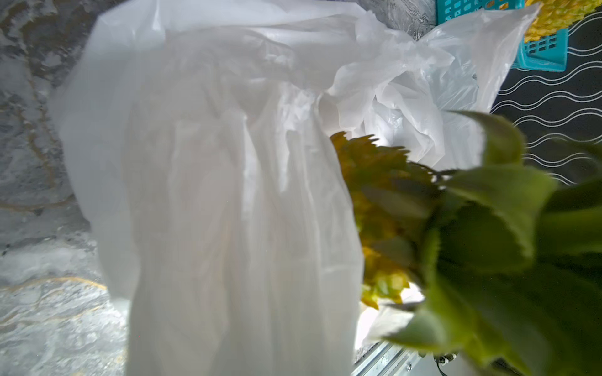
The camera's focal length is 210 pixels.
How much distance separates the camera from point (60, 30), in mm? About 116mm.
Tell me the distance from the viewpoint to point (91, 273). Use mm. About 131mm.
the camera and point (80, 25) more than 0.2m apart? No.
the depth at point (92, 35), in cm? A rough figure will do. About 12cm.
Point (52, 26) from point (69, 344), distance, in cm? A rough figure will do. About 17cm.
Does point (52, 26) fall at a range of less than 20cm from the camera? Yes.
